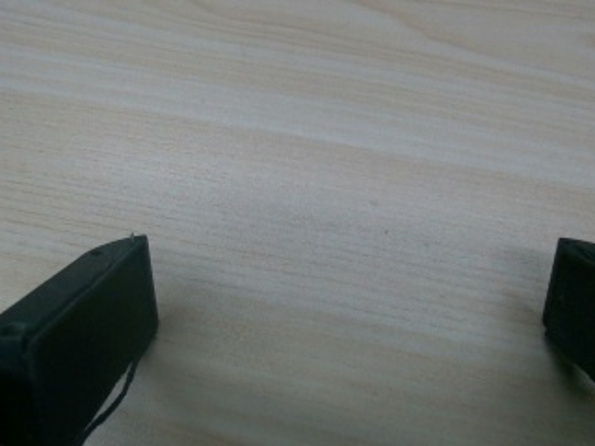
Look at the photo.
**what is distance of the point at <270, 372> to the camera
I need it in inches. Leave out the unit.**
3.7

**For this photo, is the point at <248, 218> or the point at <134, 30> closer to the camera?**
point at <248, 218>

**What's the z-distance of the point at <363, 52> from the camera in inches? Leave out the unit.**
5.6

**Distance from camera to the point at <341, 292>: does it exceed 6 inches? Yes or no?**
no

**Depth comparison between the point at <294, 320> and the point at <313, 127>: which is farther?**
point at <313, 127>

